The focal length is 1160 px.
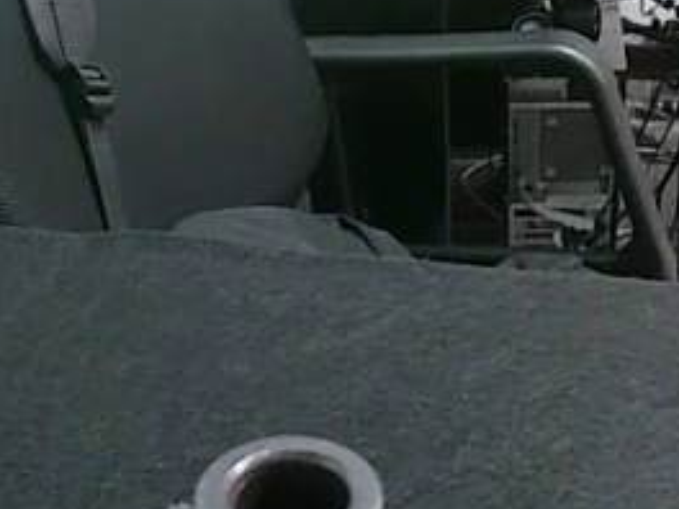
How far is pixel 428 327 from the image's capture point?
1.465 feet

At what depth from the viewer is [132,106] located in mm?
851

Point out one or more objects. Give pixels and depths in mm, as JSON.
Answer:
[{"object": "chair", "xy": [60, 1], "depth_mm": 784}]

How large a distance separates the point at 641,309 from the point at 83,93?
46.1 cm

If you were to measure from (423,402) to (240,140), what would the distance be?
591 mm

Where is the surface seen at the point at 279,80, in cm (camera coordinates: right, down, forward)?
(-5.3, -15.0, 102.5)

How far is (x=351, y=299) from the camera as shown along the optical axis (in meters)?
0.463

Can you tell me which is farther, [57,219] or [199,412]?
[57,219]

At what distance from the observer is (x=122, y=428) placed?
0.397 metres

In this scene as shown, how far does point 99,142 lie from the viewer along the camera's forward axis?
0.809 m

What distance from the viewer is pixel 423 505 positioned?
0.362 m

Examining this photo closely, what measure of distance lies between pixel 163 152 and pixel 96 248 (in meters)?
0.386

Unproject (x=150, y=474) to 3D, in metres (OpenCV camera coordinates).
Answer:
(-0.062, 0.072, 0.375)

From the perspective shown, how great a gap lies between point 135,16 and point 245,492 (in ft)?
2.542

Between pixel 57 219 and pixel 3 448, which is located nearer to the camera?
pixel 3 448

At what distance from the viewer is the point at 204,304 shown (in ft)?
1.511

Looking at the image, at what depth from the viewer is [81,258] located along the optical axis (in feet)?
1.627
